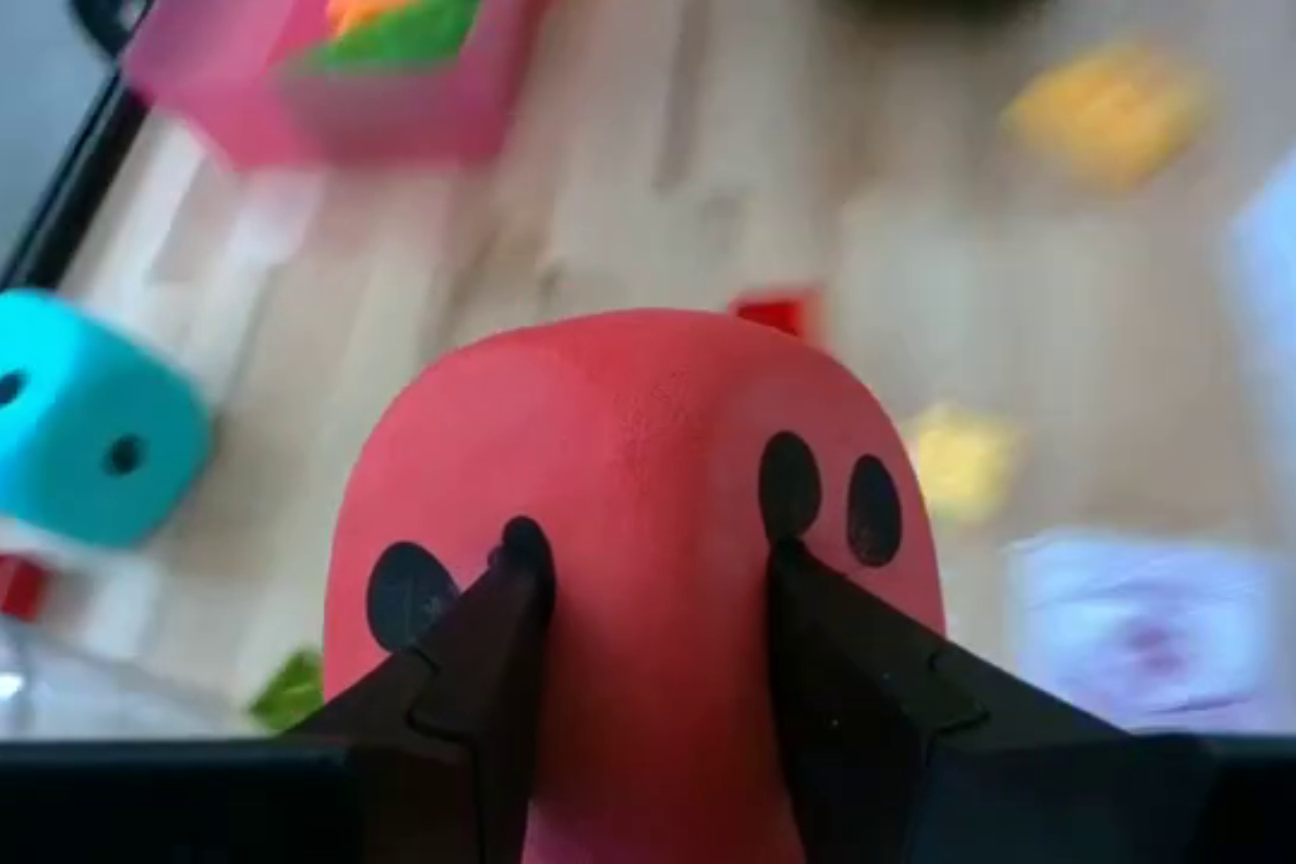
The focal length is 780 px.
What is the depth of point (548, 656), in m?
0.091
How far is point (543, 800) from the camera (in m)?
0.089
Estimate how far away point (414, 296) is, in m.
0.369
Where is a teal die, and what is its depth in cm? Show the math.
Location: (49, 416)
Opposite edges: (3, 514), (104, 323)
Apparent size = √((104 − 3)² + (514 − 323)²) = 216 px
True size ≈ 7.9 cm
Depth = focal length × true size / apparent size = 780 × 7.9 / 216 = 28.5 cm
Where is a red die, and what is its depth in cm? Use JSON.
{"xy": [634, 514], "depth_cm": 9.3}
